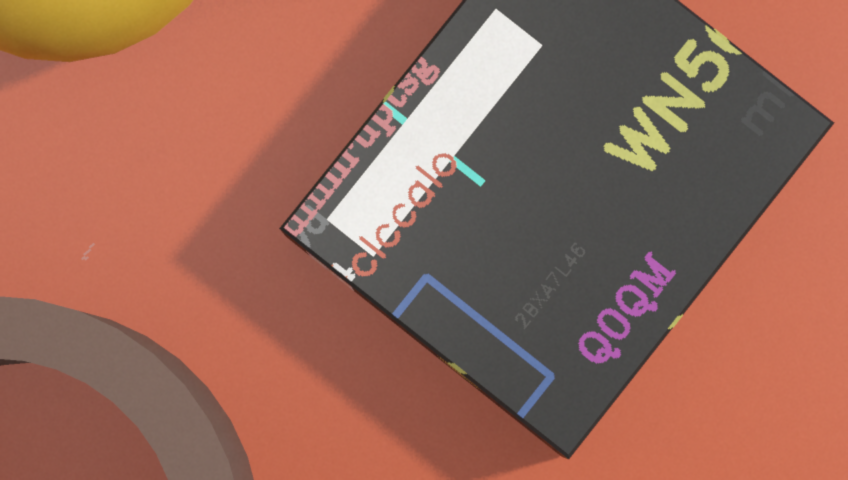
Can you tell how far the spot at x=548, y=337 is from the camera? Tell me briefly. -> Estimated at 47.6 cm.
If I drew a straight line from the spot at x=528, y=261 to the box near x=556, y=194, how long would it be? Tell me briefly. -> Estimated: 1.5 cm.
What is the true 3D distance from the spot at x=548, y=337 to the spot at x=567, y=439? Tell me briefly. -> Around 2.1 cm, point to point.
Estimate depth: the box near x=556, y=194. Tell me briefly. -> It's 47.8 cm away.
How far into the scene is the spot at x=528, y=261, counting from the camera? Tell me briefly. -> It's about 47.7 cm away.
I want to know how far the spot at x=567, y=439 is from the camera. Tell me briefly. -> Roughly 47.5 cm from the viewpoint.
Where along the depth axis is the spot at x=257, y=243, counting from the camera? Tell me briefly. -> Approximately 50.5 cm.
